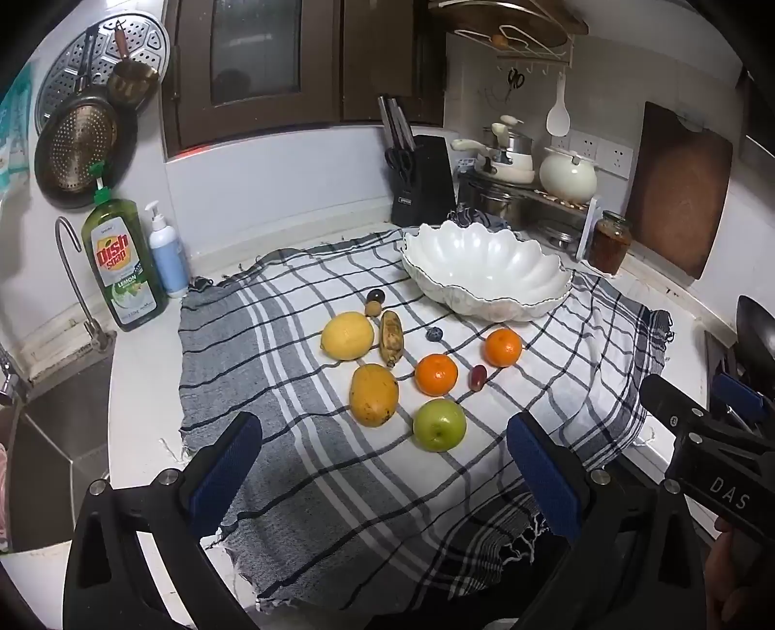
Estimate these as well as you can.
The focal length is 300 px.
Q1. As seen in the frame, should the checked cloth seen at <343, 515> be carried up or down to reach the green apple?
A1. up

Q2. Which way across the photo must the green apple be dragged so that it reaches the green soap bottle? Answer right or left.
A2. left

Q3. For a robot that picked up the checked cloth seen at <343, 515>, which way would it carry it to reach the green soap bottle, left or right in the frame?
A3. left

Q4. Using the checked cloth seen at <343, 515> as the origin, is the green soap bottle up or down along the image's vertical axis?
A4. up

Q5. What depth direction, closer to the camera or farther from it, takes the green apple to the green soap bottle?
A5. farther

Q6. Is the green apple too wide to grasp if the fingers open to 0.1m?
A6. no

